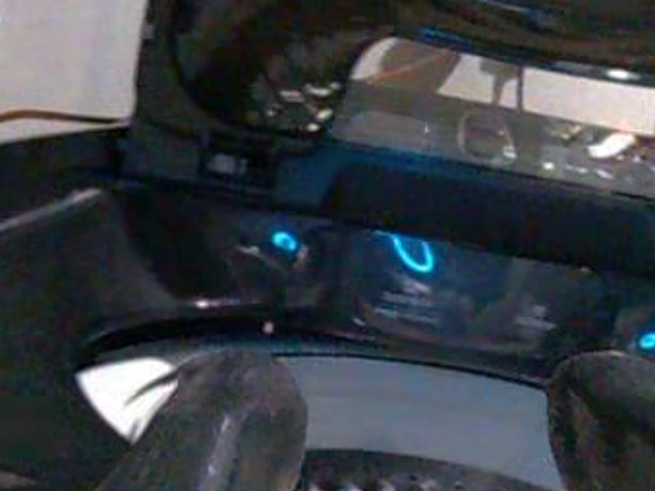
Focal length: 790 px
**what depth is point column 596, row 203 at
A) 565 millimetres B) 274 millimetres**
A

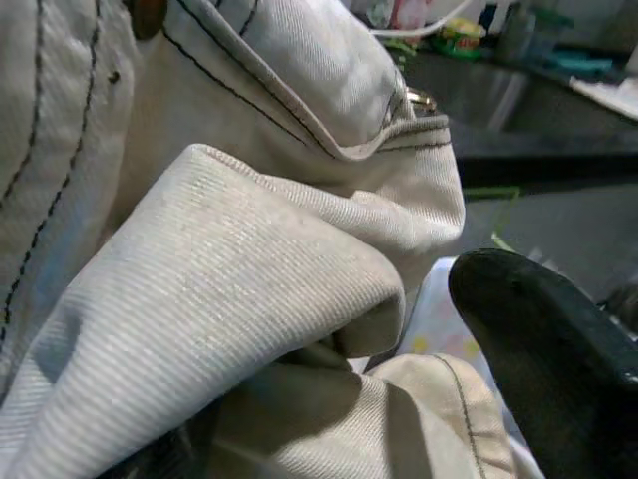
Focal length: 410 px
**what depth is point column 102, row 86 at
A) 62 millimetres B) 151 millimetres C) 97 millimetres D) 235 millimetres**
A

